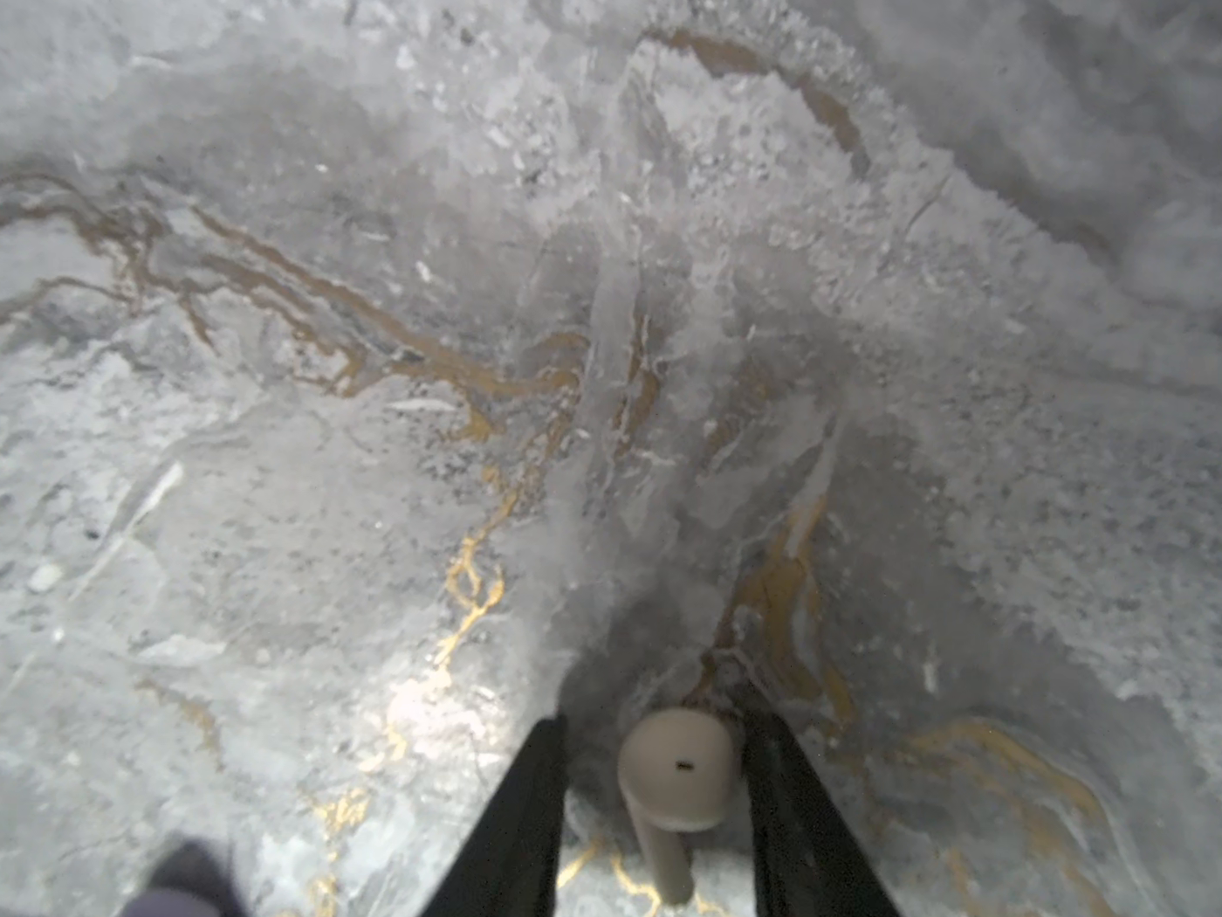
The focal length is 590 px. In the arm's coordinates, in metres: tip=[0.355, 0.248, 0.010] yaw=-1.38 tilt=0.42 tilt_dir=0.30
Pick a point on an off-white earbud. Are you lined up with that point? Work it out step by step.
Off-white earbud: at (678, 766)
Going straight down, the gripper lands at: (650, 753)
Gap right in the picture ≈ 0.004 m
Gap up in the picture ≈ -0.001 m
Picture right, in the arm's axes = (cos(yaw), sin(yaw)) = (cos(-1.38), sin(-1.38)) = (0.190, -0.982)
Picture up, in the arm's axes = (-sin(yaw), cos(yaw)) = (0.982, 0.190)
Move = gap right * picture right + gap up * picture up = 0.004 * (0.190, -0.982) + (-0.001) * (0.982, 0.190) = (0.000, -0.004) m
New position = tip + move = (0.355, 0.248) + (0.000, -0.004) = (0.355, 0.244) m
Distance to move = sqrt(0.000^2 + (-0.004)^2) = 0.004 m
Lined up (within 0.02 m)? 0.004 < 0.02, so yes
